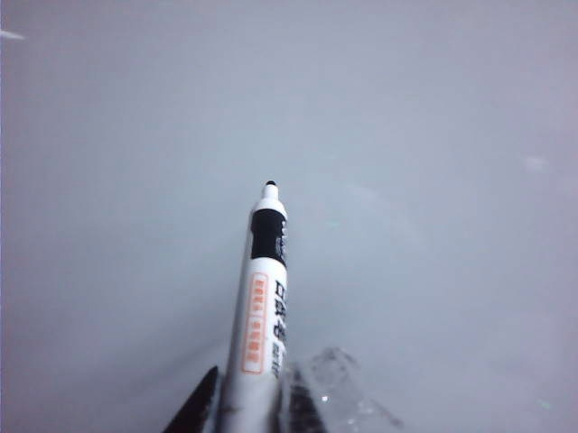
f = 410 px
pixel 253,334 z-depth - 9.5 cm
